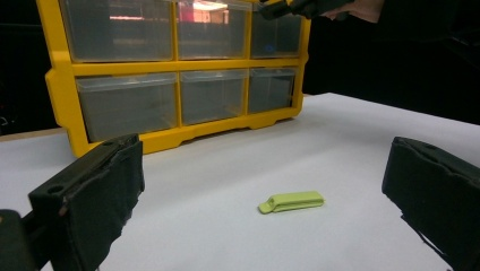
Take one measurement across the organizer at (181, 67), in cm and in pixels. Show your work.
Actual size: about 39.0 cm
Edge pixels: (46, 78), (302, 78)
Size in the image = 302 - 46 = 256 px
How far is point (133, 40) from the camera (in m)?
0.289
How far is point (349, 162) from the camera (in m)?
0.334
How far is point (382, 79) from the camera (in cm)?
95.8
